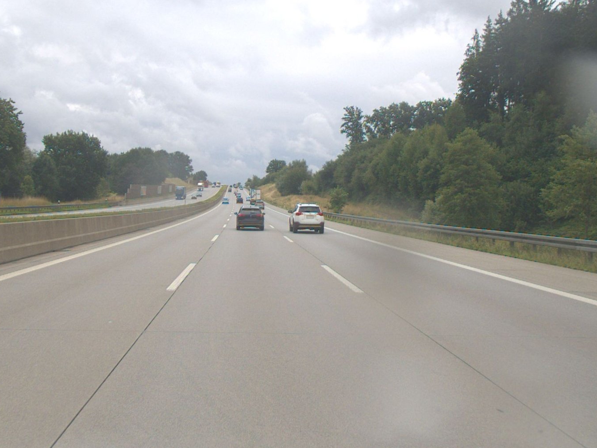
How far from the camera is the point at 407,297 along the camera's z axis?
12.6 m

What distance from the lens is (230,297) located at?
475 inches

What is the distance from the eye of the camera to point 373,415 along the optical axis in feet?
17.8

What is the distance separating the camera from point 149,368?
6827 millimetres

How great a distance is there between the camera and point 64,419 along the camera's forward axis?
16.8ft

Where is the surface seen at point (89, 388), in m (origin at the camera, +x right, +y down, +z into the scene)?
(-1.75, 1.31, 5.94)

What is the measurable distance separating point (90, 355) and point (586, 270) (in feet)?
49.2

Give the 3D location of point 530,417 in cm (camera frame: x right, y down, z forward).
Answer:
(172, 137, 546)

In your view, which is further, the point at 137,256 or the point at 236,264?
the point at 137,256

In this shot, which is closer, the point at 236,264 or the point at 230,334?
the point at 230,334

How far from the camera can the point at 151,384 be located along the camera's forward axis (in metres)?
6.21

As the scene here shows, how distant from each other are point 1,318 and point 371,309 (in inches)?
210

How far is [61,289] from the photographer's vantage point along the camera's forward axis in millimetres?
12756

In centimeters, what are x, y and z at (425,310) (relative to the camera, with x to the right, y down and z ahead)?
(194, 126, 1107)

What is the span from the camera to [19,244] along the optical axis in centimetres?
1958

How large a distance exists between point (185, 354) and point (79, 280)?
766cm

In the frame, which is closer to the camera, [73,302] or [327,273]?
[73,302]

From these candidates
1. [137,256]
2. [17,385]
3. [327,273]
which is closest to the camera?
[17,385]

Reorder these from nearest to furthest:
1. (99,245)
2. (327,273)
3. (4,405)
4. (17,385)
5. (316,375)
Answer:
1. (4,405)
2. (17,385)
3. (316,375)
4. (327,273)
5. (99,245)

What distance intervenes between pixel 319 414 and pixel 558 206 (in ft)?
185

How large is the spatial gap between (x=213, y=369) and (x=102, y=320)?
10.6 ft

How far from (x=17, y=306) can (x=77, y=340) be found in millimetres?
2991

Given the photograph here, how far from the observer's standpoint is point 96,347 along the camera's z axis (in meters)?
7.58
